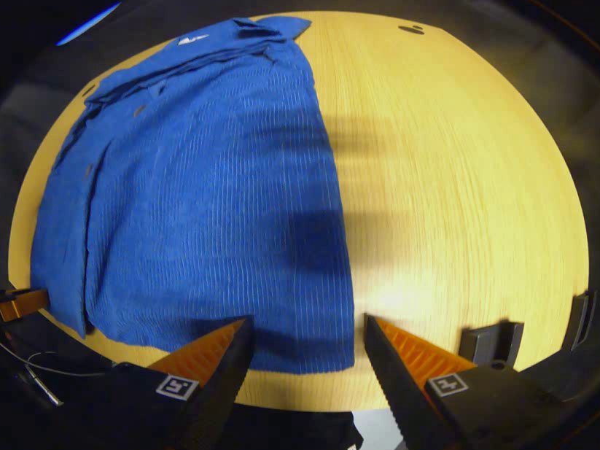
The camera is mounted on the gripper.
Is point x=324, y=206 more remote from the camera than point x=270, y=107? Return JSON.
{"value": false}
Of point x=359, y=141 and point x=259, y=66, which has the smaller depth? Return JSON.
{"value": "point x=359, y=141"}
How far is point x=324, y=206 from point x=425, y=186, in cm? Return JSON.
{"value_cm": 7.7}
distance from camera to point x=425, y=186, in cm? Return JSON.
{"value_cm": 14.8}
